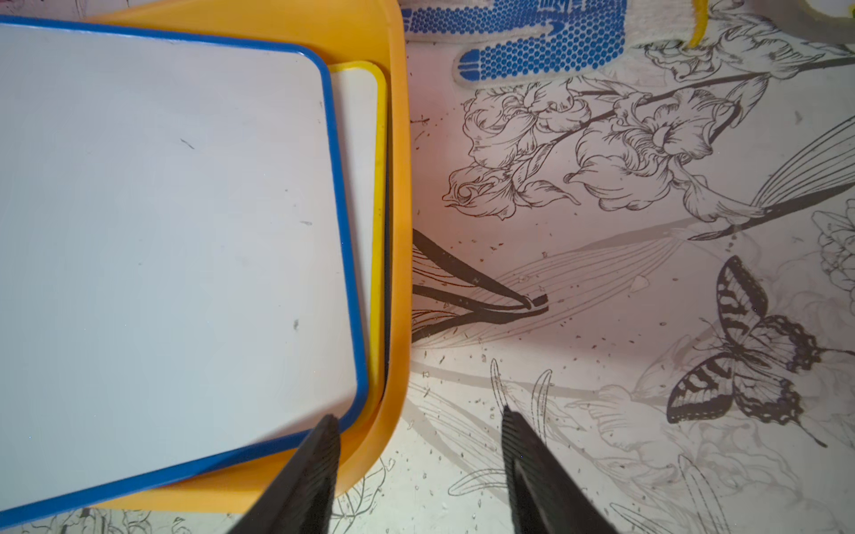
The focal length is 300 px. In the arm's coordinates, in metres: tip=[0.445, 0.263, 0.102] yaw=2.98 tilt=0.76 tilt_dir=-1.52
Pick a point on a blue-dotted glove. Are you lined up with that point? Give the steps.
Blue-dotted glove: pixel (535, 38)
Where the gripper would land if it went straight down: (450, 396)
Gap right in the image ≈ 0.064 m
Gap up in the image ≈ 0.216 m
Image right, in the arm's axes = (cos(yaw), sin(yaw)) = (cos(2.98), sin(2.98)) = (-0.987, 0.161)
Image up, in the arm's axes = (-sin(yaw), cos(yaw)) = (-0.161, -0.987)
Move = gap right × image right + gap up × image up = 0.064 × (-0.987, 0.161) + 0.216 × (-0.161, -0.987) = (-0.098, -0.203) m
Goal = tip + move = (0.445, 0.263) + (-0.098, -0.203) = (0.347, 0.060) m
Distance to move = √((-0.098)² + (-0.203)²) = 0.225 m
Lined up (within 0.02 m)? 0.225 ≥ 0.02, so no
